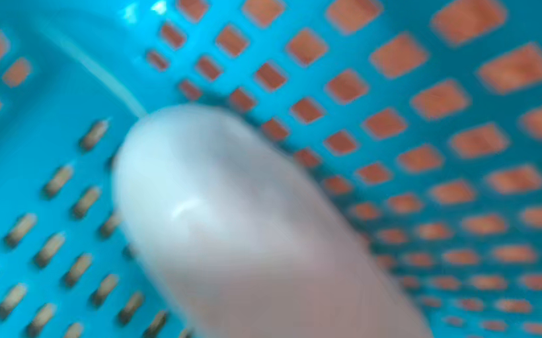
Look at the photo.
distance camera to pixel (291,155) - 11.5cm
pixel (291,155) distance from pixel (243,246) - 3.1cm
pixel (326,31) depth value - 8.0cm
depth to pixel (243,246) - 9.2cm
